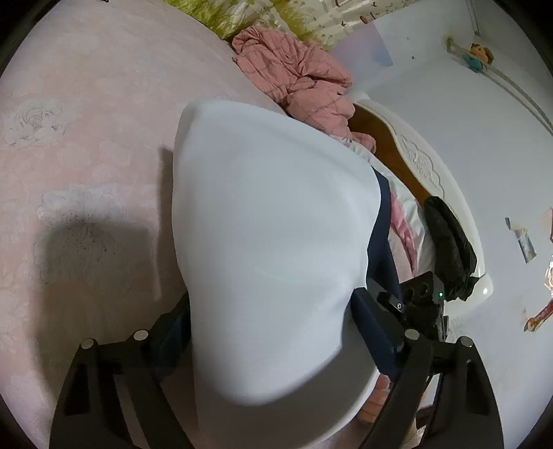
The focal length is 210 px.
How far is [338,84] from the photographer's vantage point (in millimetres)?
780

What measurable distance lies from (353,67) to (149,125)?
4.786ft

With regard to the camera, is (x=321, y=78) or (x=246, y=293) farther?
(x=321, y=78)

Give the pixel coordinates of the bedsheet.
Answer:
[86, 137]

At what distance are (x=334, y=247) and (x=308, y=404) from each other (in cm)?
9.0

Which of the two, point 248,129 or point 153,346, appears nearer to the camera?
point 153,346

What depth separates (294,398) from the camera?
0.084 metres

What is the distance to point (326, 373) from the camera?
0.305 ft

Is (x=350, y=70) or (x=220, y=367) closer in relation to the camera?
(x=220, y=367)

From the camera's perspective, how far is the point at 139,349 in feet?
0.205

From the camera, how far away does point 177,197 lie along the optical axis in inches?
4.90

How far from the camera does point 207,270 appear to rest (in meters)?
0.098

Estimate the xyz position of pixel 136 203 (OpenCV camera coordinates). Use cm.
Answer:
(-10.6, -2.2, 13.6)

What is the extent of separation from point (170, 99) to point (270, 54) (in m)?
0.771

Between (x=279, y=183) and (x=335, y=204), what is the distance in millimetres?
35

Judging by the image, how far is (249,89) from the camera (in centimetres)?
56.7

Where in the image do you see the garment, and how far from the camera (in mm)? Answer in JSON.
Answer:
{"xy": [262, 241], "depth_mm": 102}

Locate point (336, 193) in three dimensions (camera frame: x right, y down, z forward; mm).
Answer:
(37, -24, 125)

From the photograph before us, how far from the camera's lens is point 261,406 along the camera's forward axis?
79mm
